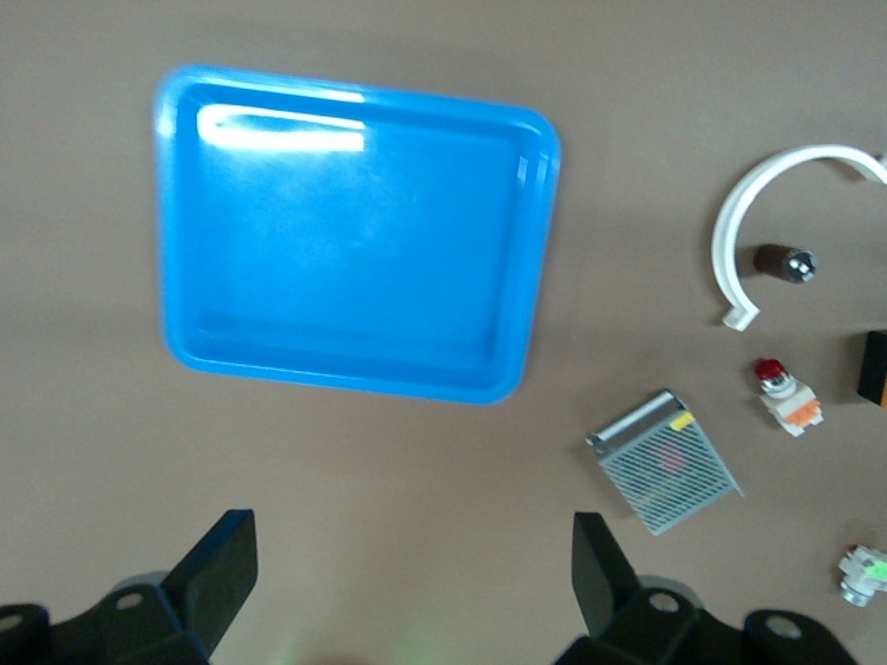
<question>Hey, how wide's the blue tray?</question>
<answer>About 13.3 in</answer>
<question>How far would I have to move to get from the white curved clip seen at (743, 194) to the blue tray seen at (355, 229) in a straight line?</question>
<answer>About 13.7 in</answer>
